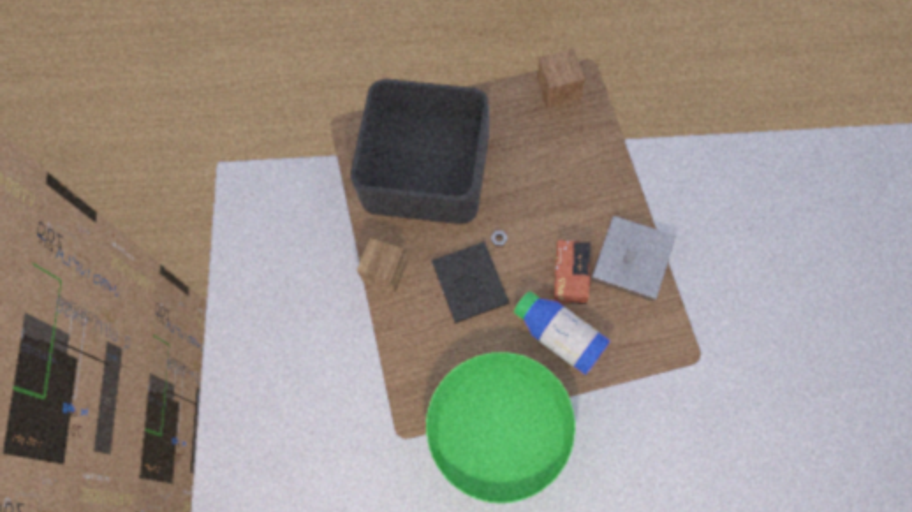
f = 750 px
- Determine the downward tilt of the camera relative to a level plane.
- ~69 deg
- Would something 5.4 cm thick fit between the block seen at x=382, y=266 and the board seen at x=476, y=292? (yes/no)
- no
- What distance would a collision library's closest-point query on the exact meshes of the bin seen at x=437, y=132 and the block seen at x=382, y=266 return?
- ~4.5 cm
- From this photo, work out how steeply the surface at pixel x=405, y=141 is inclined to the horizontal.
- ~0 deg
